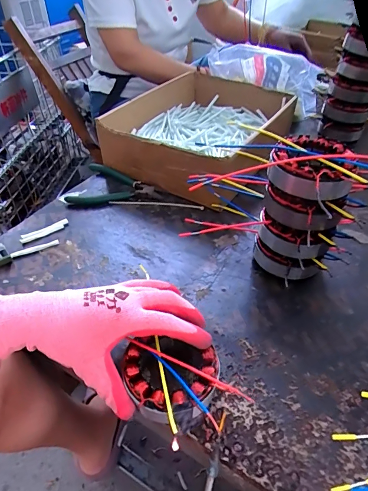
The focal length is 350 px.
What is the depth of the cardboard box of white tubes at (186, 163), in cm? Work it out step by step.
Edge pixels: (97, 119), (258, 163)
Real span ≈ 29.8 cm
Apparent span = √((258 - 97)² + (163 - 119)²) = 167 px
Distance = focal length × real span / apparent span = 350 × 29.8 / 167 = 62.5 cm
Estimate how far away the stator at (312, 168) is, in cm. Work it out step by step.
Edge pixels: (269, 156), (353, 156)
Real span ≈ 8.6 cm
Apparent span = 353 - 269 = 84 px
Distance = focal length × real span / apparent span = 350 × 8.6 / 84 = 35.8 cm
